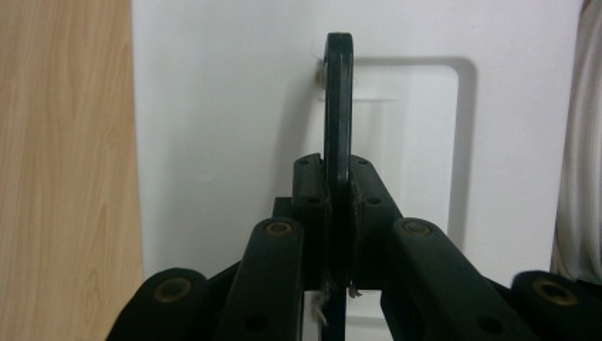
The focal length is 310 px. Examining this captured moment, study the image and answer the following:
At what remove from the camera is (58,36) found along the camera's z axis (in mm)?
338

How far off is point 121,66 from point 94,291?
0.25 m

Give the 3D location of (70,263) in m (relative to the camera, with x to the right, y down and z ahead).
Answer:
(-0.258, 0.105, 0.343)

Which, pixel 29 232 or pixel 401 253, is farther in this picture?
pixel 29 232

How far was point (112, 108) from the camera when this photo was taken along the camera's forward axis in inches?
13.12

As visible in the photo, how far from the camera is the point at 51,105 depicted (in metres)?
0.34

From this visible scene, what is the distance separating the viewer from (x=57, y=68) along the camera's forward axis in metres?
0.34

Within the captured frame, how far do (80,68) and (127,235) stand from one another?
0.19m

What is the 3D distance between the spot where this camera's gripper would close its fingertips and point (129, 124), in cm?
29.9

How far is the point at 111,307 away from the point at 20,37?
12.57 inches

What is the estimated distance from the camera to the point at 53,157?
0.34 metres

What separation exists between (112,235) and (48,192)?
0.09 meters

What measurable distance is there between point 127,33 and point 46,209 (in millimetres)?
217

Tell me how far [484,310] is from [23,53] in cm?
47.5

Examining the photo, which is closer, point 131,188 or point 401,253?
point 401,253

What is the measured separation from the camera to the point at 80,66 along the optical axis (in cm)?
33.6

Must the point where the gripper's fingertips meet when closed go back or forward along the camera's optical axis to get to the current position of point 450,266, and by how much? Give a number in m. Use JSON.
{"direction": "back", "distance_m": 0.051}

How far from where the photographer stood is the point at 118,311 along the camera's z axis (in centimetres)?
33.8

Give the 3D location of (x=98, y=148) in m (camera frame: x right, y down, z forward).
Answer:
(-0.221, -0.024, 0.336)

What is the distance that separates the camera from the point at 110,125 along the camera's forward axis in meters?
0.33

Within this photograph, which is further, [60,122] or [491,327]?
[60,122]

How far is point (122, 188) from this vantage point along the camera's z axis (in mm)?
334

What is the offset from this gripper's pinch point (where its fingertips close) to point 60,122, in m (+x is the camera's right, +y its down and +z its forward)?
(-0.278, -0.059, 0.228)

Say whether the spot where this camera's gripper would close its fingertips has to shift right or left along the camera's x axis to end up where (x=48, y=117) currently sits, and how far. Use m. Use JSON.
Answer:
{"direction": "left", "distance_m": 0.292}

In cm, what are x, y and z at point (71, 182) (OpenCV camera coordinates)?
(-25.4, 1.4, 34.1)
